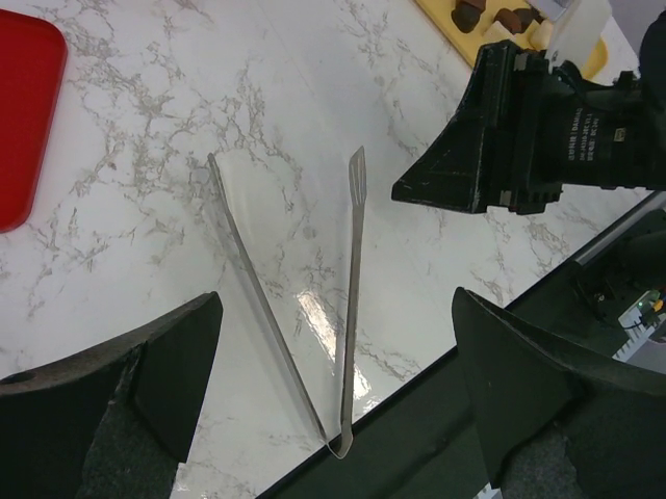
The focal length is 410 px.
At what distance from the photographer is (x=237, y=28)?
406 millimetres

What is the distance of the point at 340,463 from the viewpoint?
34.5 cm

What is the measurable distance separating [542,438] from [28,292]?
0.353m

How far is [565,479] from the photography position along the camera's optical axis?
76 millimetres

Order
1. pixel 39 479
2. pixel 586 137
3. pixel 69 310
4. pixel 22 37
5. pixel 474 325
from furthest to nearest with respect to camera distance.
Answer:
pixel 22 37 > pixel 69 310 > pixel 586 137 > pixel 474 325 > pixel 39 479

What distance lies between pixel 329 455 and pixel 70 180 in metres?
0.314

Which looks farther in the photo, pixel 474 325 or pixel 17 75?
pixel 17 75

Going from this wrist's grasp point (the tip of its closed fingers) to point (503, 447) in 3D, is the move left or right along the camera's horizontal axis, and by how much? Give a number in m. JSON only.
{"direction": "right", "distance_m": 0.044}

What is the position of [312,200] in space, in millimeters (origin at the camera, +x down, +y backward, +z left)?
(-49, -392, 25)

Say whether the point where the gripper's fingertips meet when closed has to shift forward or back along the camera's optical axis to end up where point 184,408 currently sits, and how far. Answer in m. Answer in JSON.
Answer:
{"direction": "back", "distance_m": 0.035}

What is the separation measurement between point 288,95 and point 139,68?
5.39 inches

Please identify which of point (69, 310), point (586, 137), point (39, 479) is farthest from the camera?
point (69, 310)

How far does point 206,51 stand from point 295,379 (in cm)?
31.9

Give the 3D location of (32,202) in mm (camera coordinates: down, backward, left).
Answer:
(-38, -315, 239)

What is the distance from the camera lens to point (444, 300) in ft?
1.360

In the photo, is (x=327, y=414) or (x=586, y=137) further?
(x=327, y=414)

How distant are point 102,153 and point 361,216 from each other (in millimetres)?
236

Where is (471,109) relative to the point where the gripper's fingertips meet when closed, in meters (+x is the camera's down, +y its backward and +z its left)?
(-0.106, -0.102, -0.084)

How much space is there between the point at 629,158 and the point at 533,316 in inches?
10.32

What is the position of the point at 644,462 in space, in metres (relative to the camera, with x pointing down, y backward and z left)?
(0.030, -0.058, -0.044)

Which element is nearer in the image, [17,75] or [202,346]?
[202,346]

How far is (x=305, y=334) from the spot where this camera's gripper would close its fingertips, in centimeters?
22.3

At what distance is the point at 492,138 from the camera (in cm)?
24.2

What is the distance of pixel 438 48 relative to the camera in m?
0.484

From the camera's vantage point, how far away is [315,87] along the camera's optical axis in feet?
1.376

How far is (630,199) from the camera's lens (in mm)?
536

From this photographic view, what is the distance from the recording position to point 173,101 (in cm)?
36.9
